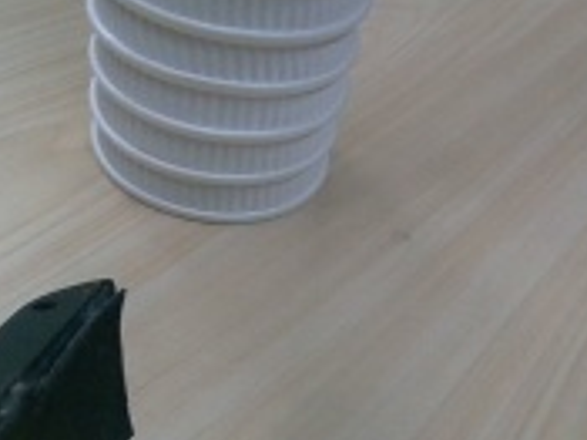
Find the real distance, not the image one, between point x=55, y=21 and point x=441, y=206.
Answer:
16 centimetres
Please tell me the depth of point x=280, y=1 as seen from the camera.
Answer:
18 centimetres
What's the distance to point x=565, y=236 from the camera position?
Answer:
25 centimetres
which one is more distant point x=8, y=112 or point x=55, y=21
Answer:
Point x=55, y=21
